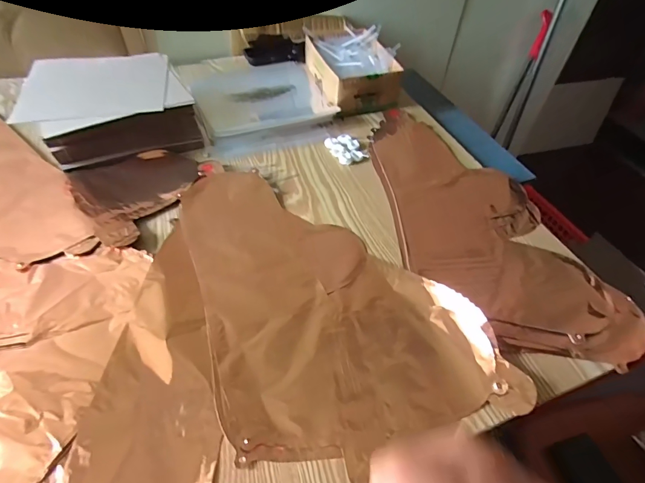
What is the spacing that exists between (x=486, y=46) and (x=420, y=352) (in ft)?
4.12

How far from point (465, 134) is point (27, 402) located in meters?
0.73

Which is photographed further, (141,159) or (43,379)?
(141,159)

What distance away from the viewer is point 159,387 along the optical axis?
346 millimetres

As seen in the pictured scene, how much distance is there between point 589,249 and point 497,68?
72.0cm

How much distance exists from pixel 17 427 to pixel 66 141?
0.36 m

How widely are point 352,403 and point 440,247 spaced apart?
23.1 cm

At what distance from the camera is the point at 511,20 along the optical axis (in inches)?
44.82

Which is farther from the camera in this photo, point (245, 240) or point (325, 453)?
point (245, 240)

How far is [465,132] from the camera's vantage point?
70.1 cm

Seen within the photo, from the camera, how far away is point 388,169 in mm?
575

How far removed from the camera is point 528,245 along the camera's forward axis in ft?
1.57

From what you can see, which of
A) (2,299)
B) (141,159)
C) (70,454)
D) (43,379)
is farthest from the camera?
(141,159)

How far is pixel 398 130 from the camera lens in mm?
644

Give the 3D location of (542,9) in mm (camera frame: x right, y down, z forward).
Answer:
(615, -649, 1027)

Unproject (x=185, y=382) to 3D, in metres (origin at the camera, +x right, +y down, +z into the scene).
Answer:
(-0.127, 0.131, 0.350)

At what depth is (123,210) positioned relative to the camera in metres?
0.49

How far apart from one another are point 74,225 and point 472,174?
55.9 centimetres

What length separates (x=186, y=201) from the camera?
50.9 centimetres

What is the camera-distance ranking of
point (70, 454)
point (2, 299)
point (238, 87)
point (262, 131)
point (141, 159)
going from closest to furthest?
1. point (70, 454)
2. point (2, 299)
3. point (141, 159)
4. point (262, 131)
5. point (238, 87)

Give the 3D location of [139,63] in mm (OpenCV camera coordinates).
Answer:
(-308, -301, 638)

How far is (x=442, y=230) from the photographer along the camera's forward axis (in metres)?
0.49

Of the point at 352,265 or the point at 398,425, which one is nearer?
the point at 398,425
